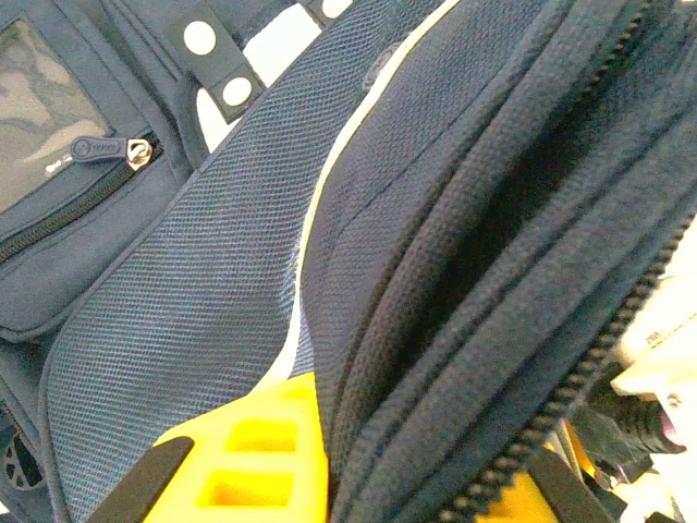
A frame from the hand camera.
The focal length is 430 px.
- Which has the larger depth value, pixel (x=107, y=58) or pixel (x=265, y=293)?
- pixel (x=107, y=58)
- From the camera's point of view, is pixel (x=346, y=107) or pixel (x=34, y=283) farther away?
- pixel (x=34, y=283)
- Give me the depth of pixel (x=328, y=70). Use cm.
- 17.2cm
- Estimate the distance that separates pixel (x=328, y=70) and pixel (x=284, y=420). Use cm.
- 14.4cm
